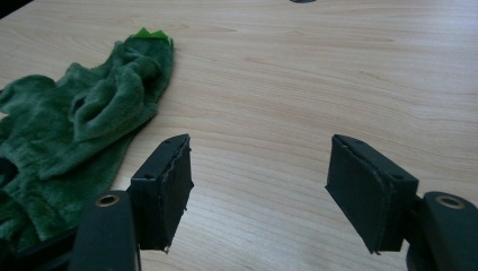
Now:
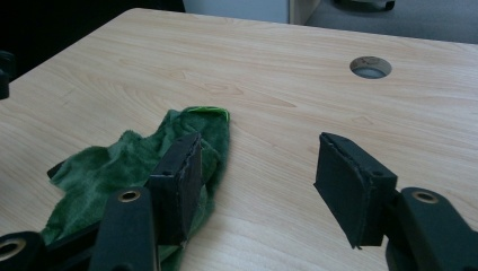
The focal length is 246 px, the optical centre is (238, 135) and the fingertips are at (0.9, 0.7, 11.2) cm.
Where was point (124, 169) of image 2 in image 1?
[70, 91]
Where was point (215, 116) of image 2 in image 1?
[158, 40]
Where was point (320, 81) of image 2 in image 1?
[260, 10]
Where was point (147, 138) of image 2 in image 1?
[94, 68]
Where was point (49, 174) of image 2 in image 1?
out of view
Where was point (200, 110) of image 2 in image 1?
[143, 35]
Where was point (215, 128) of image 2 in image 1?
[158, 49]
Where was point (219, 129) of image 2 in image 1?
[161, 49]
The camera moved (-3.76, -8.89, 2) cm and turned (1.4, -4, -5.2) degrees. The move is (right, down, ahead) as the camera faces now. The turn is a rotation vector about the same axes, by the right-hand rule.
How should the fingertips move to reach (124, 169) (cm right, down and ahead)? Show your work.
In image 1: (70, 91)
Lens distortion: small
With the camera's turn undone = (70, 91) rotated by (-1.4, 4, 5.2) degrees = (99, 85)
Parallax in y = 85 - 169 = -84 px
Pixels from centre = 85 - 135 = -50 px
Depth = (focal length * move down - pixels from centre * move ahead) / parallax = (246 * (-8.89) - (-50) * 2) / (-84) = (-2186.94 - (-100)) / (-84) = -2086.94 / (-84) = 24.8 cm
Right of the camera = (x - centre x) * depth / focal length = (124 - 238) * 24.8 / 246 = -11.5 cm
Down from the camera = (y - centre y) * depth / focal length = (169 - 135) * 24.8 / 246 = 3.4 cm
Offset = (right, down, depth) - fingertips = (-11.5, 3.4, 24.8) - (0.9, 0.7, 11.2) = (-12.4, 2.7, 13.6) cm
Between the fingers? no
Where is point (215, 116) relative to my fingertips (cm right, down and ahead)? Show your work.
In image 1: (158, 40)
Lens distortion: small
With the camera's turn undone = (158, 40) rotated by (-1.4, 4, 5.2) degrees = (186, 43)
Parallax in y = 43 - 116 = -73 px
Pixels from centre = 43 - 135 = -92 px
Depth = (focal length * move down - pixels from centre * move ahead) / parallax = (246 * (-8.89) - (-92) * 2) / (-73) = (-2186.94 - (-184)) / (-73) = -2002.94 / (-73) = 27.4 cm
Right of the camera = (x - centre x) * depth / focal length = (215 - 238) * 27.4 / 246 = -2.6 cm
Down from the camera = (y - centre y) * depth / focal length = (116 - 135) * 27.4 / 246 = -2.1 cm
Offset = (right, down, depth) - fingertips = (-2.6, -2.1, 27.4) - (0.9, 0.7, 11.2) = (-3.5, -2.8, 16.2) cm
Between the fingers? no
